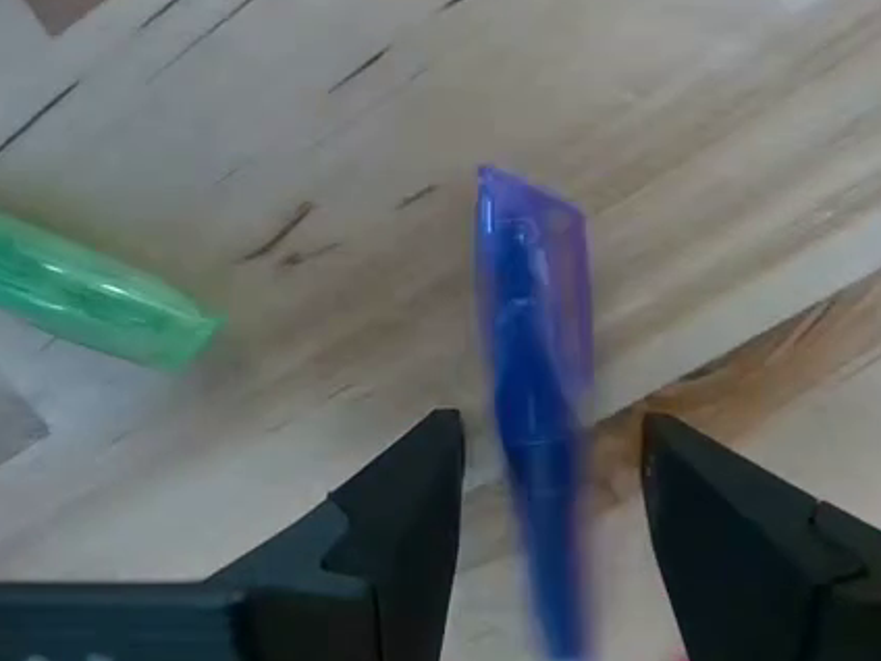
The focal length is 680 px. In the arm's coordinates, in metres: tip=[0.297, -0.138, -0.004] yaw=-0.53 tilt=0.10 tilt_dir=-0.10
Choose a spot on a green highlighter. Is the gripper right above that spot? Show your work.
Green highlighter: at (17, 265)
Where the gripper would land: (561, 450)
Offset right in the image ≈ -0.074 m
Offset up in the image ≈ 0.034 m
Image right, in the arm's axes = (cos(yaw), sin(yaw)) = (cos(-0.53), sin(-0.53)) = (0.863, -0.506)
Image up, in the arm's axes = (-sin(yaw), cos(yaw)) = (0.506, 0.863)
Move = offset right × image right + offset up × image up = -0.074 × (0.863, -0.506) + 0.034 × (0.506, 0.863) = (-0.047, 0.067) m
Target = tip + move = (0.297, -0.138) + (-0.047, 0.067) = (0.250, -0.071) m
Length of the move = √((-0.047)² + 0.067²) = 0.082 m
Lined up (within 0.02 m)? 0.082 ≥ 0.02, so no
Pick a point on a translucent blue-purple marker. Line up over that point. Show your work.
Translucent blue-purple marker: at (532, 368)
Where the gripper would land: (561, 450)
Offset right in the image ≈ -0.006 m
Offset up in the image ≈ 0.020 m
Image right, in the arm's axes = (cos(yaw), sin(yaw)) = (cos(-0.53), sin(-0.53)) = (0.863, -0.506)
Image up, in the arm's axes = (-sin(yaw), cos(yaw)) = (0.506, 0.863)
Move = offset right × image right + offset up × image up = -0.006 × (0.863, -0.506) + 0.020 × (0.506, 0.863) = (0.005, 0.020) m
Target = tip + move = (0.297, -0.138) + (0.005, 0.020) = (0.302, -0.118) m
Length of the move = √(0.005² + 0.020²) = 0.021 m
Lined up to begin with (within 0.02 m)? 0.021 ≥ 0.02, so no
